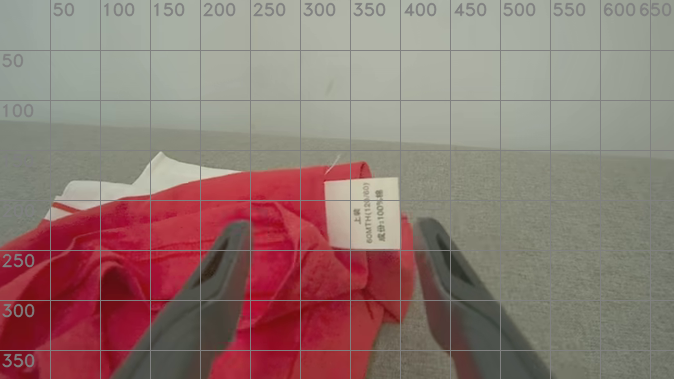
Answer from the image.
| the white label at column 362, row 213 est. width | 3.1 cm. |
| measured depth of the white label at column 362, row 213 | 15.9 cm. |
